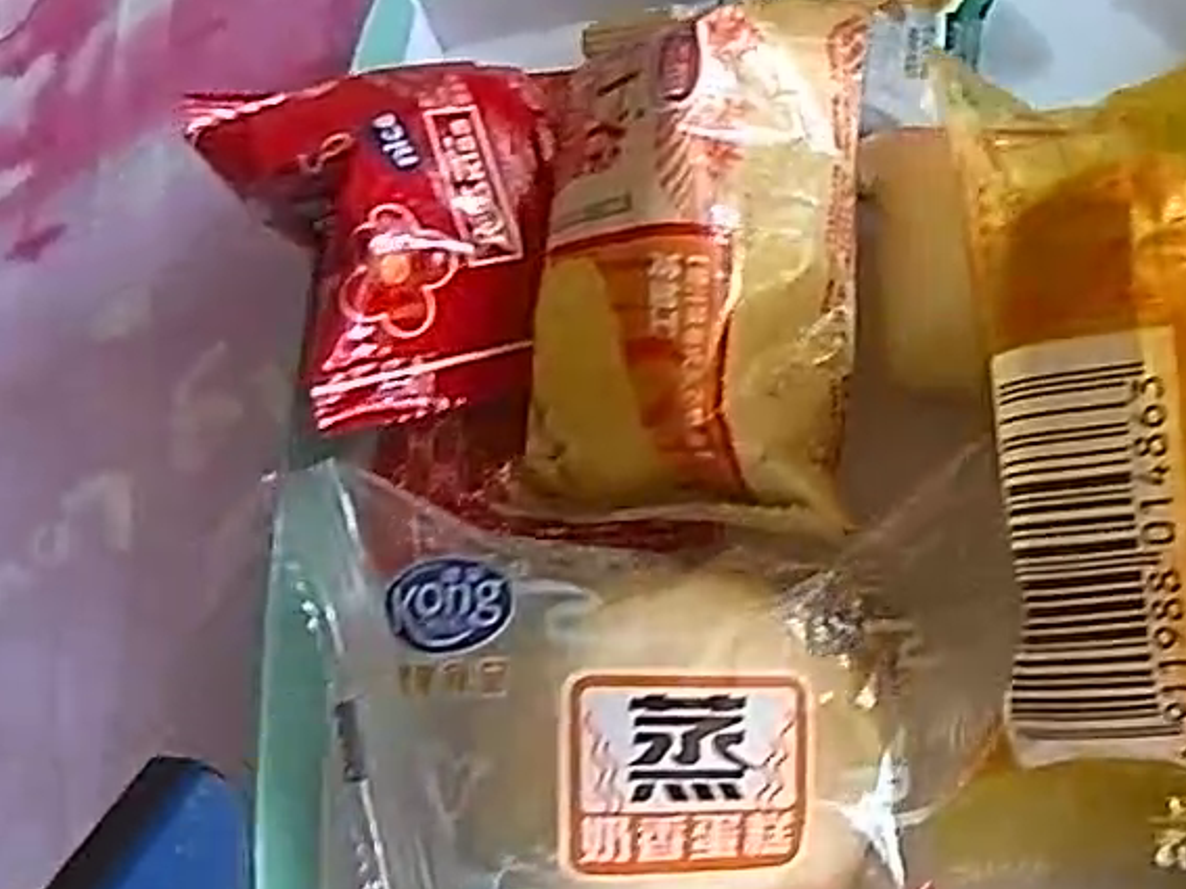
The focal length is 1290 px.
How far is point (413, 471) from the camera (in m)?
0.197
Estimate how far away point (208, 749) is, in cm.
21.0
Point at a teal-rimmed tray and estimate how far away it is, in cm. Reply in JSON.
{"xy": [293, 835], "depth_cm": 17.8}
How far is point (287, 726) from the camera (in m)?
0.185
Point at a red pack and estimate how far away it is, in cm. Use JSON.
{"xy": [413, 237], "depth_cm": 19.5}
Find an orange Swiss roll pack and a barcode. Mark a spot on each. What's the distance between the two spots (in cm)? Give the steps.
Orange Swiss roll pack: at (705, 279), depth ~ 18.0 cm
Barcode: at (1166, 425), depth ~ 13.2 cm
Offset across the image ~ 5.5 cm
Depth offset = 18.0 - 13.2 = 4.8 cm
Distance = sqrt(offset across the image**2 + depth offset**2) = sqrt(5.5**2 + 4.8**2) = 7.3 cm
